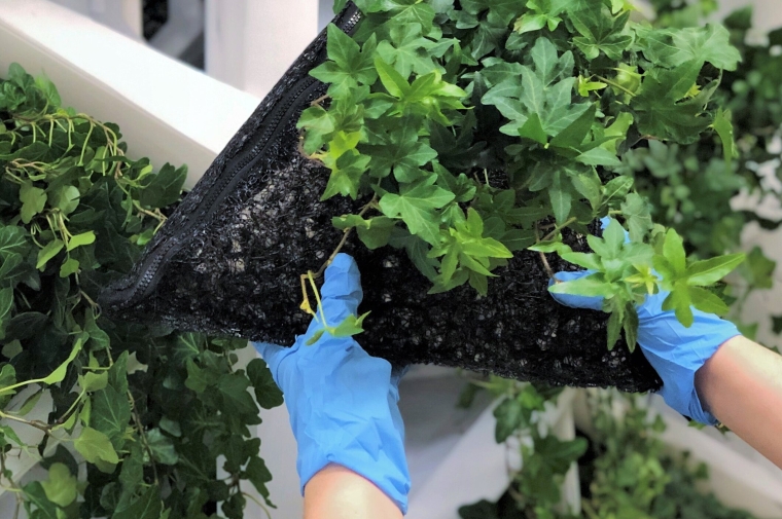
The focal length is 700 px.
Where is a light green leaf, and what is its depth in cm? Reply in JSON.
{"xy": [418, 208], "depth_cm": 40.8}
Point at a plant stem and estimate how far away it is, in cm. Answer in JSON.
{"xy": [142, 435], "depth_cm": 59.1}
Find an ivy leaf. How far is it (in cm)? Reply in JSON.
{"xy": [689, 46], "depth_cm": 46.4}
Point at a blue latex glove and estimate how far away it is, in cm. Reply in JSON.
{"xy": [343, 396], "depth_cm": 51.2}
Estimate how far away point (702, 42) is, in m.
0.467
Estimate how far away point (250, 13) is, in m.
0.734
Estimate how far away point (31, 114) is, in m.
0.587
